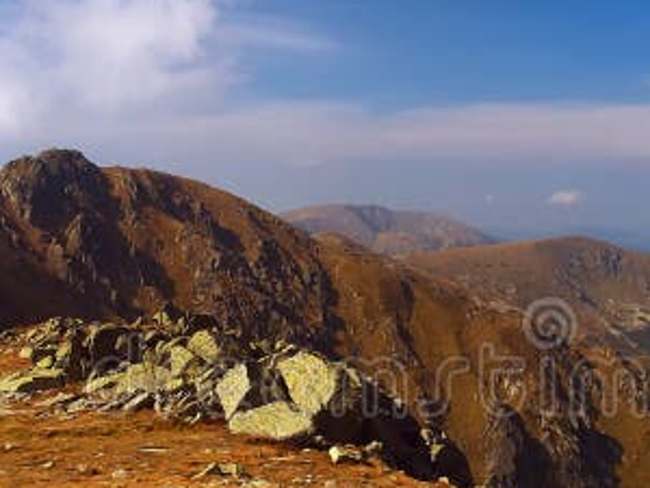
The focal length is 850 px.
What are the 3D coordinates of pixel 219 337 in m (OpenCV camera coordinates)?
(-8.58, 8.20, 71.76)

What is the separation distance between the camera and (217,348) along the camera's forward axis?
2684 inches

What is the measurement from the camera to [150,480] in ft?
139

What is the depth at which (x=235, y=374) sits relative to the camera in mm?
59837

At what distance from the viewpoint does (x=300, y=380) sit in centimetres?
5842

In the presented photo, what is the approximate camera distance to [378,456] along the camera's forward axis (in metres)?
52.8

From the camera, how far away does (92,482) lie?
41.5 metres

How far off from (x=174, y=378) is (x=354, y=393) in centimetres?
1430

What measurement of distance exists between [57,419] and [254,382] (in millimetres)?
13135

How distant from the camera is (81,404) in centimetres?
6055

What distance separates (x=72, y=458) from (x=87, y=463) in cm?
136

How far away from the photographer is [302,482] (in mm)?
43463

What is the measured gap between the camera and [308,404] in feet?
182

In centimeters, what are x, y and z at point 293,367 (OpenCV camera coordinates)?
(-209, 904, 5996)

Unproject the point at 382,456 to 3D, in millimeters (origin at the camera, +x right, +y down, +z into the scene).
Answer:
(3873, 14258, 54629)

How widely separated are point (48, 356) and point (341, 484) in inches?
1553
